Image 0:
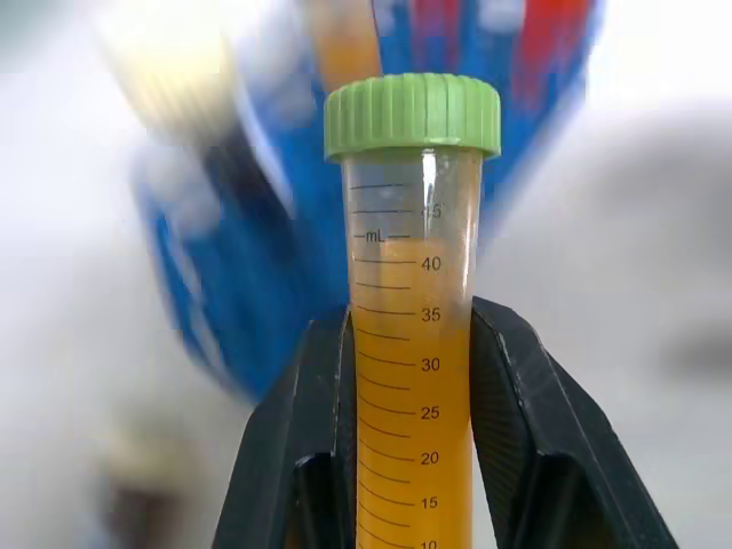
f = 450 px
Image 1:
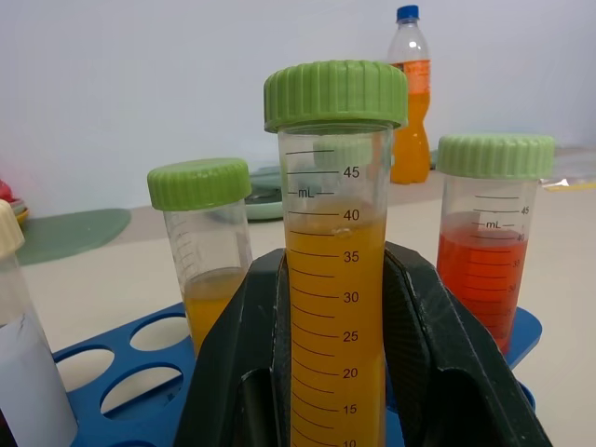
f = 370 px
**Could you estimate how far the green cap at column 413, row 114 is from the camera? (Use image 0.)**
Roughly 7.5cm

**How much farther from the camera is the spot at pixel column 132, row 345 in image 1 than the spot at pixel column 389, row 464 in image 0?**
9.4cm

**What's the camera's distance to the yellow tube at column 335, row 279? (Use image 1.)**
Roughly 8.4cm

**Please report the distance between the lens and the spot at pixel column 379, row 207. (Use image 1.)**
Roughly 8.6cm

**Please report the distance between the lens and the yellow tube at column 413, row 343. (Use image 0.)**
Roughly 8.4cm

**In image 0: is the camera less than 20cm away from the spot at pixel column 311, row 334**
Yes

